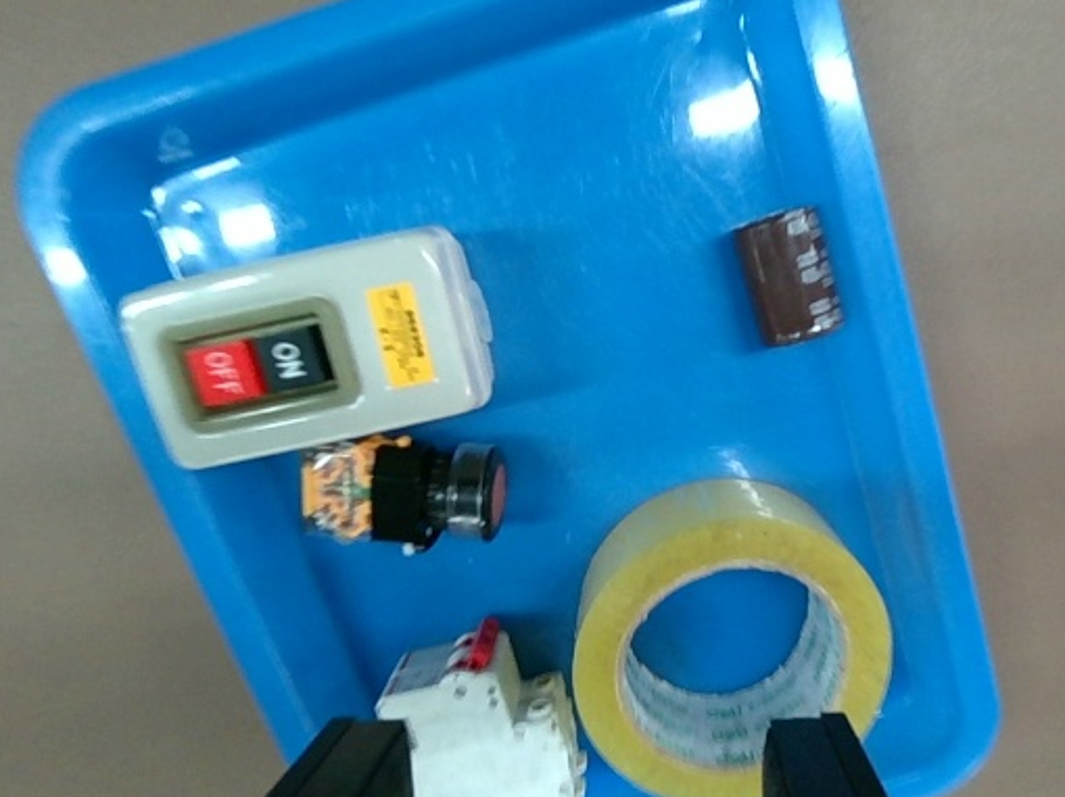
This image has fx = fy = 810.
Sweeping sideways from the photo's centre, which direction gets you to the edge without ever passing the white switch box @ column 299, row 353, left or right?
=> right
To grab the white breaker from the side while staying clear of the dark cylinder @ column 790, row 280, approach from its left or right side, camera's view?
=> left
Compared with the white breaker, does the small black push button @ column 416, row 491 have more room between it and the photo's bottom edge?
=> yes
If my eyes are on the small black push button @ column 416, row 491 and I'm where the camera is, should I glance left or right to spot the tape?
=> right
Poking the white breaker so it drifts toward the dark cylinder @ column 790, row 280: right or left side, as the camera sees it?
=> left
